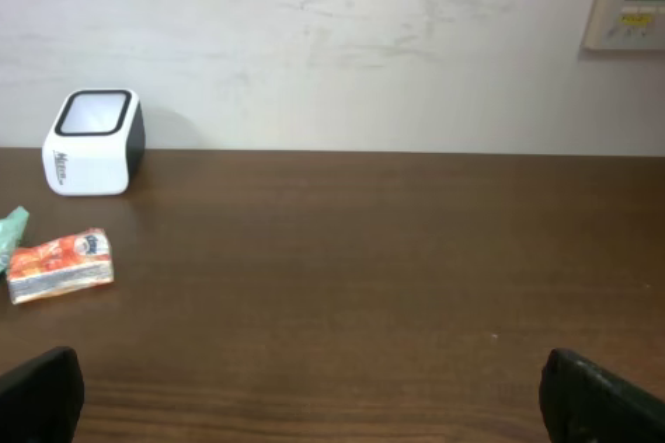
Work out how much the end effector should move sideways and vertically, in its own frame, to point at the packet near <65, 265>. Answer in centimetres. Left 19.1 cm, down 12.0 cm
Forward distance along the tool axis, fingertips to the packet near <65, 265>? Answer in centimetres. 23.2 cm
